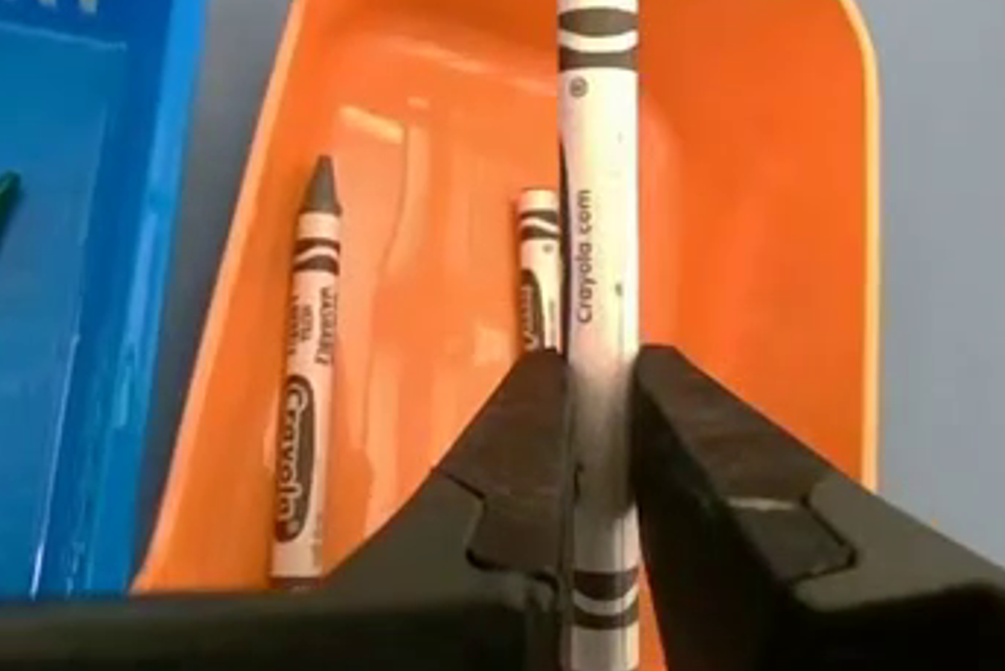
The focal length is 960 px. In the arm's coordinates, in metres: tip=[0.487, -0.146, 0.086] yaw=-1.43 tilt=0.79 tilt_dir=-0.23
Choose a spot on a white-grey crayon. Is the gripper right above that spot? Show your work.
White-grey crayon: pixel (593, 162)
Going straight down, the gripper lands at: (414, 494)
Gap right in the image ≈ -0.009 m, after correcting for the viewing angle (in raw pixels, the point is right of the landing spot)
Gap up in the image ≈ 0.022 m
Image right, in the arm's axes = (cos(yaw), sin(yaw)) = (cos(-1.43), sin(-1.43)) = (0.140, -0.990)
Image up, in the arm's axes = (-sin(yaw), cos(yaw)) = (0.990, 0.140)
Move = gap right · image right + gap up · image up = -0.009 · (0.140, -0.990) + 0.022 · (0.990, 0.140) = (0.021, 0.012) m
Target = tip + move = (0.487, -0.146) + (0.021, 0.012) = (0.508, -0.134) m
Length of the move = √(0.021² + 0.012²) = 0.024 m
Lined up (within 0.02 m)? 0.024 ≥ 0.02, so no
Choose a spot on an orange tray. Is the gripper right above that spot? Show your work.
Orange tray: pixel (748, 104)
Going straight down, the gripper lands at: (414, 494)
Gap right in the image ≈ 0.057 m
Gap up in the image ≈ 0.076 m
Image right, in the arm's axes = (cos(yaw), sin(yaw)) = (cos(-1.43), sin(-1.43)) = (0.140, -0.990)
Image up, in the arm's axes = (-sin(yaw), cos(yaw)) = (0.990, 0.140)
Move = gap right · image right + gap up · image up = 0.057 · (0.140, -0.990) + 0.076 · (0.990, 0.140) = (0.083, -0.046) m
Target = tip + move = (0.487, -0.146) + (0.083, -0.046) = (0.570, -0.192) m
Length of the move = √(0.083² + (-0.046)²) = 0.095 m
Lined up (within 0.02 m)? 0.095 ≥ 0.02, so no
